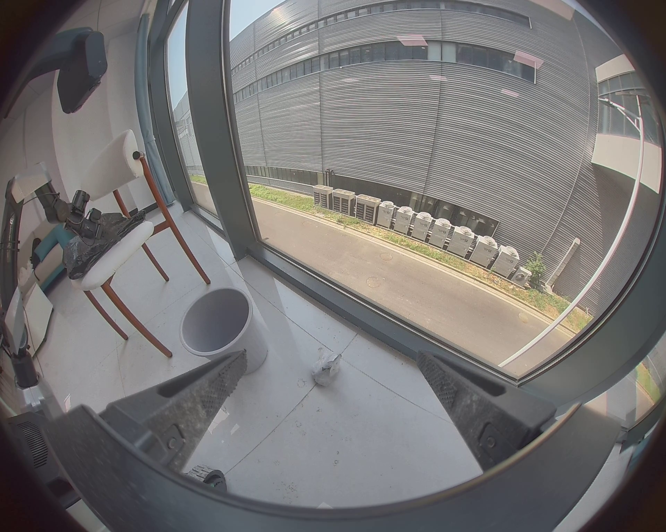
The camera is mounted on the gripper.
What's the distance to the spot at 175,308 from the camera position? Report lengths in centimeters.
72.5 cm
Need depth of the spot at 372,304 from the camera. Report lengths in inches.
27.5 in
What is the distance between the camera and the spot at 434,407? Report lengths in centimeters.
43.2 cm
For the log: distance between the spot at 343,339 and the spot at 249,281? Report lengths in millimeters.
556 mm
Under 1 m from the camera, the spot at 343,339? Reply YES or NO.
YES
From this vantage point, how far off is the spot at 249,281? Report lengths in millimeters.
875 mm
